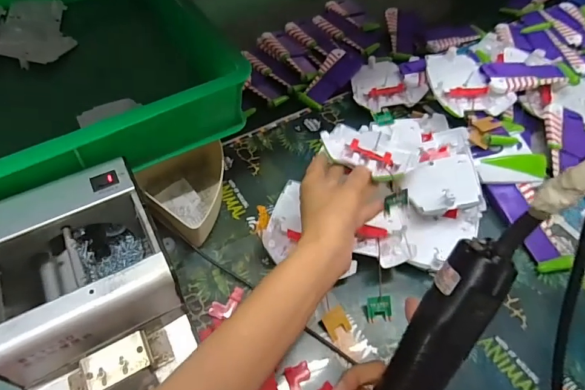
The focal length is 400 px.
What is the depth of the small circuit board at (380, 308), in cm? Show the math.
Edge pixels: (365, 308), (391, 308)
Actual size ≈ 2.7 cm
Size in the image = 391 − 365 = 26 px
Depth = focal length × actual size ÷ size in the image = 400 × 2.7 ÷ 26 = 41.5 cm
